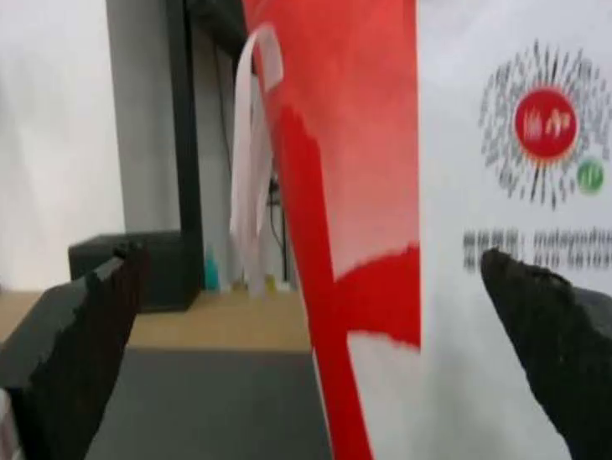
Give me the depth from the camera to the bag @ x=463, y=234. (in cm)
It's about 17.7 cm away.
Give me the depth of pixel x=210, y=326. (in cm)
It's about 64.0 cm away.
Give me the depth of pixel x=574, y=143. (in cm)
It's about 17.0 cm away.
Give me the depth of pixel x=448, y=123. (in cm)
It's about 17.6 cm away.
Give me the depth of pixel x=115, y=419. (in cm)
It's about 42.4 cm away.
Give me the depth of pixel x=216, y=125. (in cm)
It's about 135.8 cm away.
